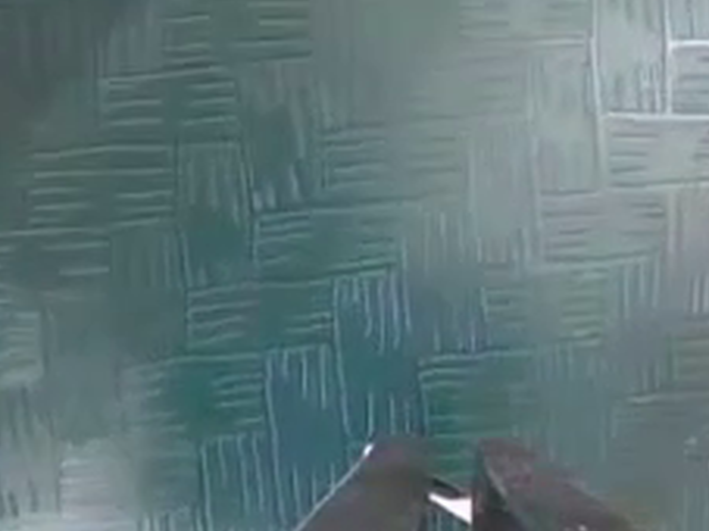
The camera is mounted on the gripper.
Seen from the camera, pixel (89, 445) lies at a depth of 0.115 metres.
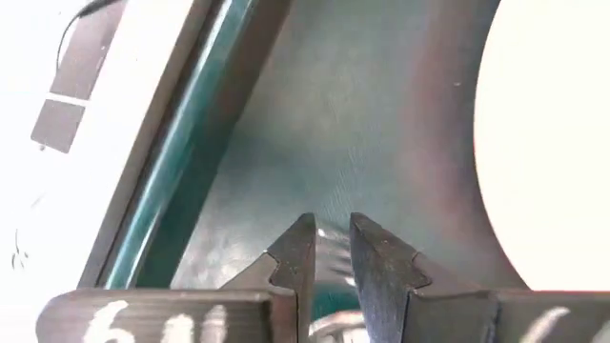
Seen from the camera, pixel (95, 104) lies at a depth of 0.123 metres.
